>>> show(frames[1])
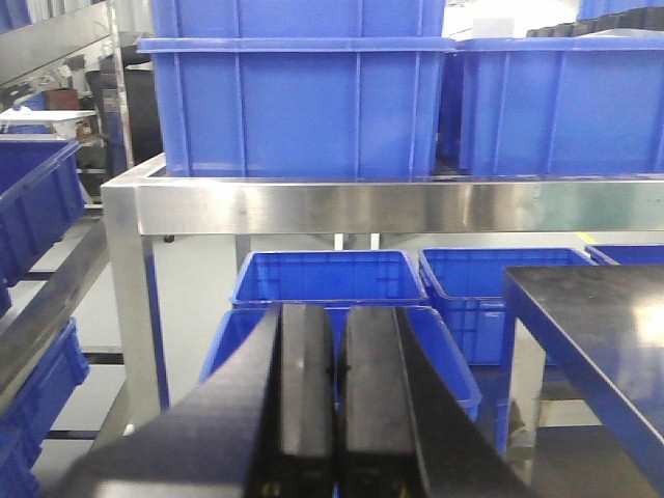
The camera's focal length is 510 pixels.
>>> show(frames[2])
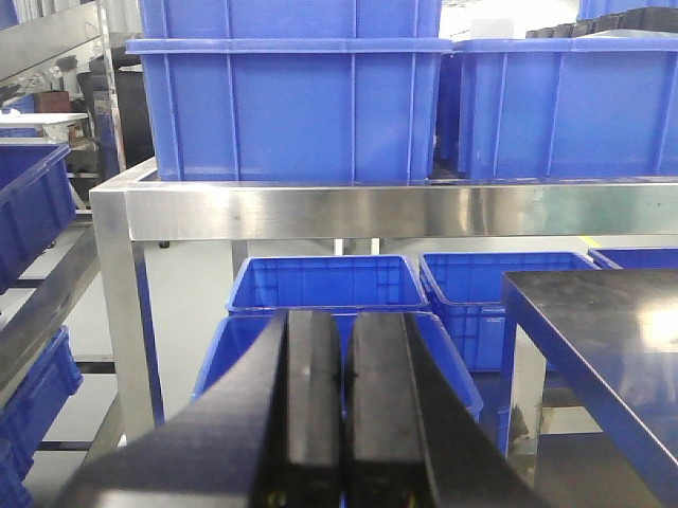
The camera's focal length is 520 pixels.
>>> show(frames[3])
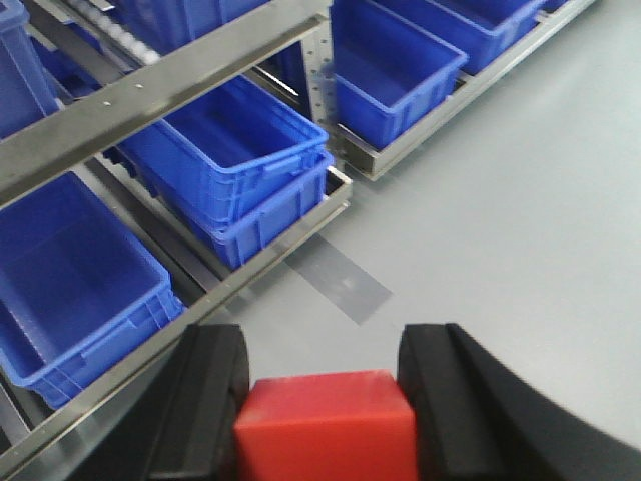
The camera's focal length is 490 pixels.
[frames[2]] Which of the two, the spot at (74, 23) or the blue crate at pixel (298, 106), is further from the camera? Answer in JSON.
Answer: {"value": "spot at (74, 23)"}
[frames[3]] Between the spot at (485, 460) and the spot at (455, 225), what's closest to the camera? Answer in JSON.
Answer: {"value": "spot at (485, 460)"}
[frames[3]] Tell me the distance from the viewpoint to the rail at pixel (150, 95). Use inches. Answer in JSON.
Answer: {"value_in": 35.3}
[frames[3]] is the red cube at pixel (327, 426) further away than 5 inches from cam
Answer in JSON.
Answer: {"value": false}
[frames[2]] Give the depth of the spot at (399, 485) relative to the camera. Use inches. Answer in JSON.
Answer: {"value_in": 2.9}
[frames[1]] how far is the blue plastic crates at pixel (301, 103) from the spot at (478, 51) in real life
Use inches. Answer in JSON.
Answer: {"value_in": 8.3}
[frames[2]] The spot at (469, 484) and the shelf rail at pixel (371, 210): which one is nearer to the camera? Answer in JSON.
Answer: {"value": "spot at (469, 484)"}
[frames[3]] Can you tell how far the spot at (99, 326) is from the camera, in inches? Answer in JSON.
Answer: {"value_in": 62.3}
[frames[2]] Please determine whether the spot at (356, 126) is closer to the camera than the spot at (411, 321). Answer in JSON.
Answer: {"value": false}
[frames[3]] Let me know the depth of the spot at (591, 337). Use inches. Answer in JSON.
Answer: {"value_in": 42.7}
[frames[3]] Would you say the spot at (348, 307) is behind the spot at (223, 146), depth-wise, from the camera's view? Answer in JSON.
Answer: {"value": false}
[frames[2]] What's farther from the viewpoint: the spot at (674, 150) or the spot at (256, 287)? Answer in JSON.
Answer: {"value": "spot at (256, 287)"}
